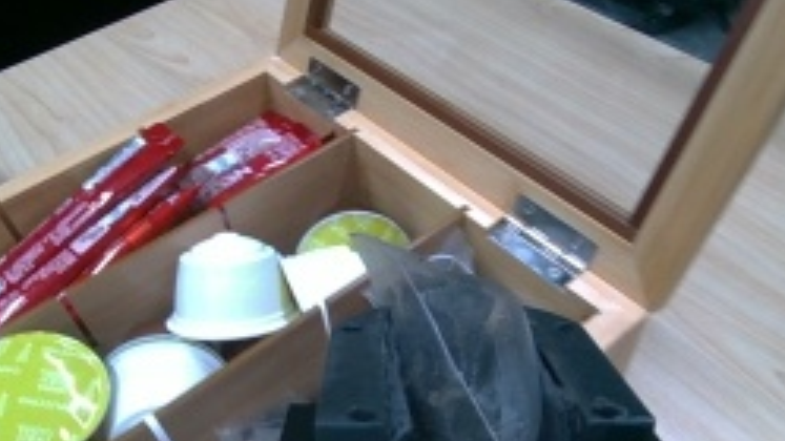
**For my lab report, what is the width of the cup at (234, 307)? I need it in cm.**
About 4.2 centimeters, judging by the image.

